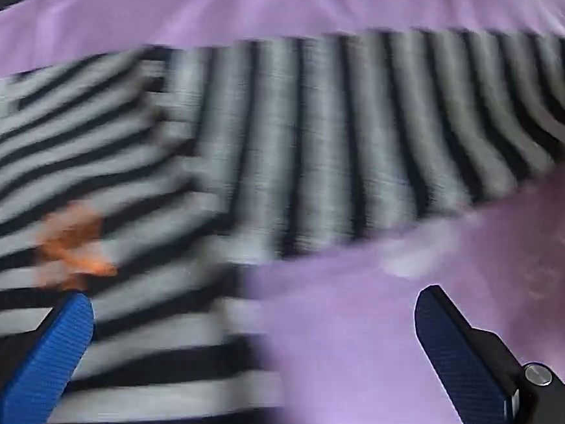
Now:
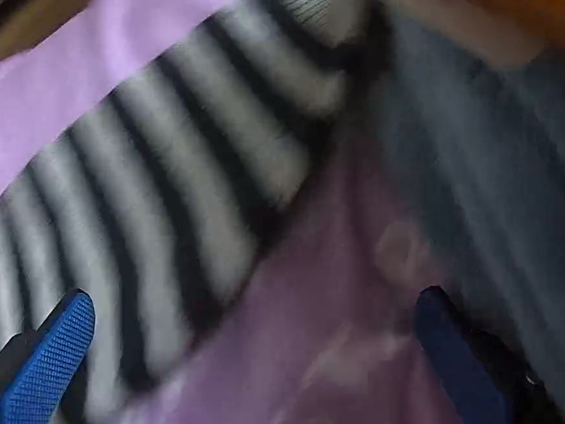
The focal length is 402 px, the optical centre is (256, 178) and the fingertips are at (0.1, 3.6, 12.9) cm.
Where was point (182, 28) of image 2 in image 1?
[512, 26]
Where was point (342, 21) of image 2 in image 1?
out of view
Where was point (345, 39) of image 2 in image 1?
out of view
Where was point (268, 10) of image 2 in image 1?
[559, 51]
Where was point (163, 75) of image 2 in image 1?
[498, 46]
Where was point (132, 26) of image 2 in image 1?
out of view
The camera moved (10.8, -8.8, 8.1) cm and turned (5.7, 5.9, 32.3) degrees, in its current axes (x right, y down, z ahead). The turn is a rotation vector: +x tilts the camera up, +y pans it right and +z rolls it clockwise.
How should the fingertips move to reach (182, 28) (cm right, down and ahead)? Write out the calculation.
Match in image 1: (512, 26)
Lens distortion: too large to triangulate
Depth ~ 16.4 cm
Right of the camera ~ -3.2 cm
Down from the camera ~ -6.5 cm
Offset = (right, down, depth) - fingertips = (-3.2, -6.5, 16.4) - (0.1, 3.6, 12.9) = (-3.3, -10.1, 3.5) cm
Between the fingers? no
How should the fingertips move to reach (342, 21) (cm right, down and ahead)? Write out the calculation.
Match in image 1: out of view, so can't triangulate
Depth ~ 13.9 cm
Right of the camera ~ 3.2 cm
Down from the camera ~ -5.8 cm
Offset = (right, down, depth) - fingertips = (3.2, -5.8, 13.9) - (0.1, 3.6, 12.9) = (3.1, -9.4, 1.0) cm
Between the fingers? no
